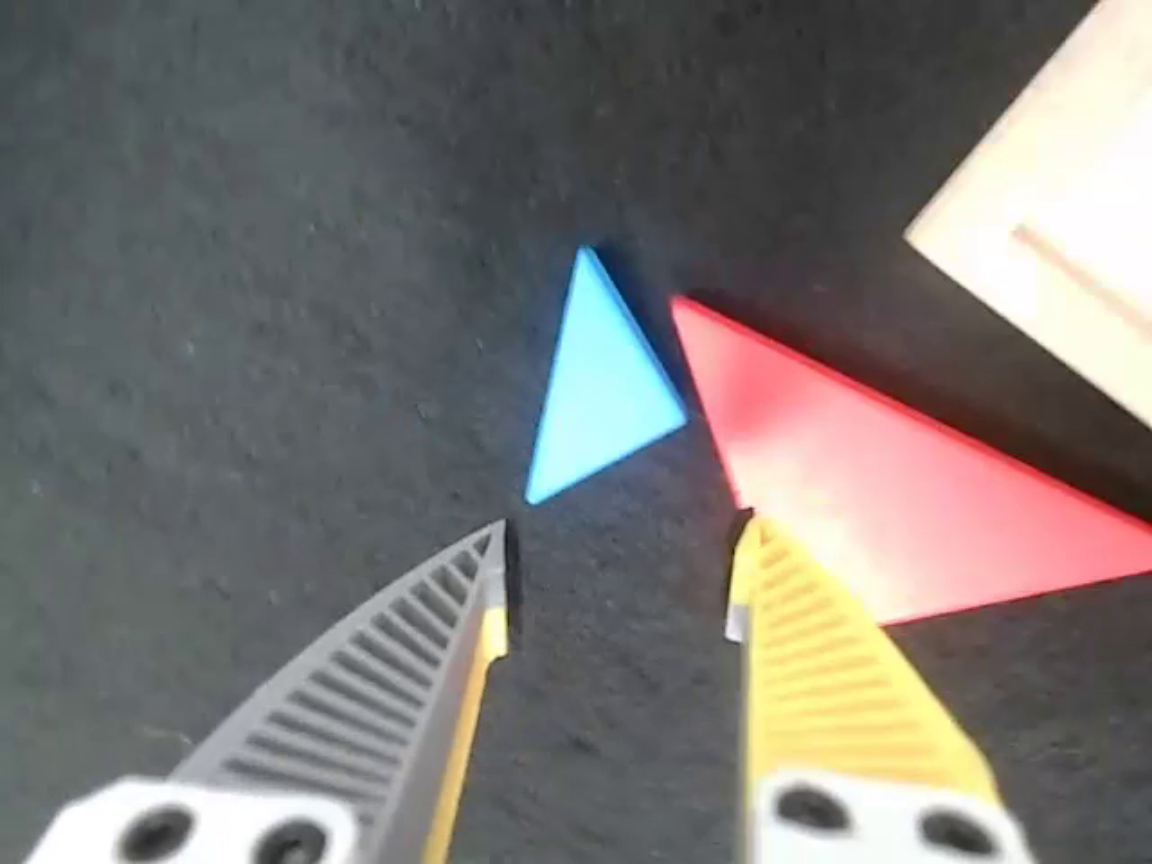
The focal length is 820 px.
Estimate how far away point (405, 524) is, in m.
0.174
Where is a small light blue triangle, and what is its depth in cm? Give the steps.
Location: (603, 378)
Edges: (549, 372), (683, 401)
Size in the image = √((683 - 549)² + (401 - 372)²) = 137 px
True size ≈ 2.5 cm
Depth = focal length · true size / size in the image = 820 · 2.5 / 137 = 15.0 cm
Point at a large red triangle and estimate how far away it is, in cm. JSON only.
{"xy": [884, 488], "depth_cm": 14.2}
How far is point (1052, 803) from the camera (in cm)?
16.5
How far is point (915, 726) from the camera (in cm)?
8.7
